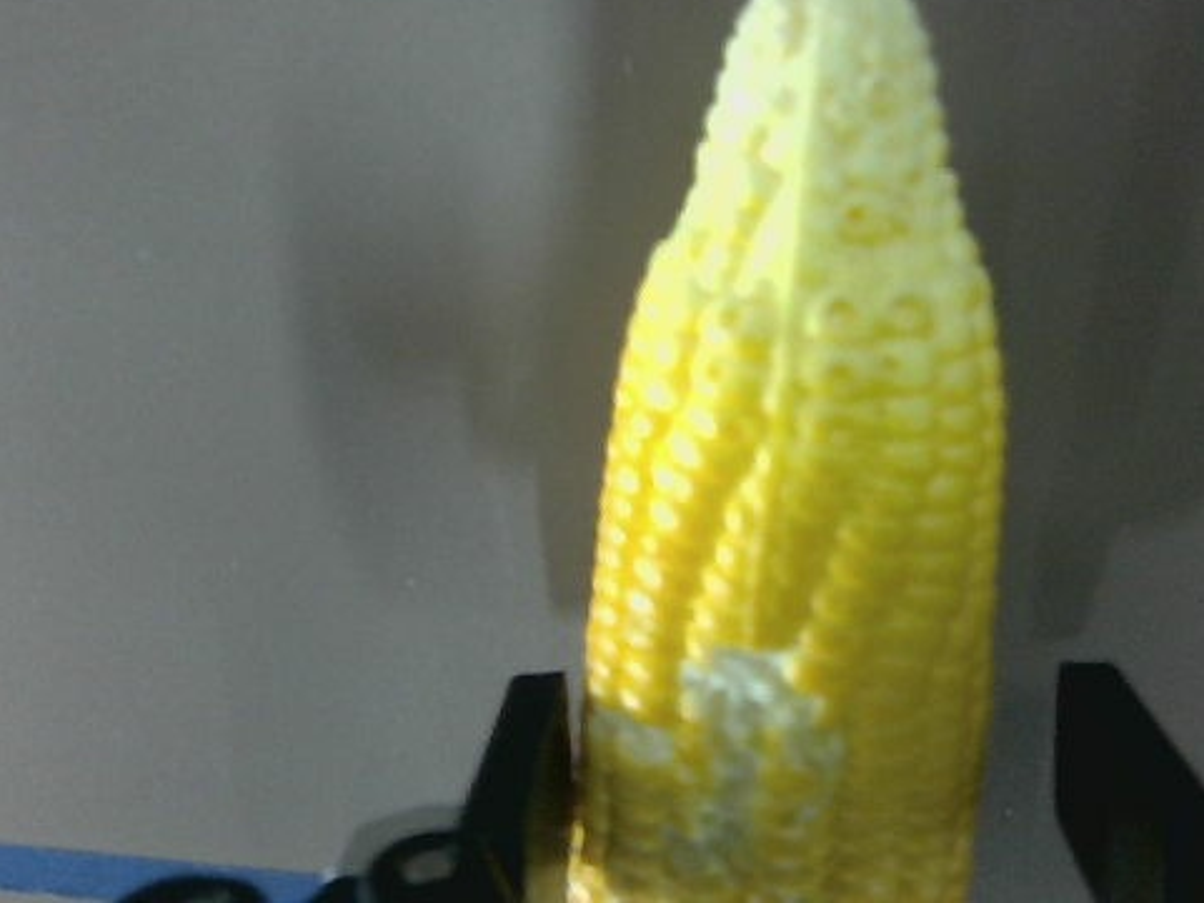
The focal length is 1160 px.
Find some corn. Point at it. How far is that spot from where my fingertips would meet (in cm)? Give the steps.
Where the fingertips would meet: pixel (810, 723), depth ≈ 16.0 cm
Corn: pixel (789, 639), depth ≈ 11.6 cm
Ahead = object depth - fingertip depth = 11.6 - 16.0 = -4.4 cm
Right of the fingertips ≈ -0.5 cm
Down from the fingertips ≈ -2.4 cm
Distance = √(ahead² + right² + down²) = √((-4.4)² + (-0.5)² + (-2.4)²) = 5.0 cm
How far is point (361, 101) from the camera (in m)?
0.14
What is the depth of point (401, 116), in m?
0.14
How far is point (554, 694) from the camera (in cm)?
14.6
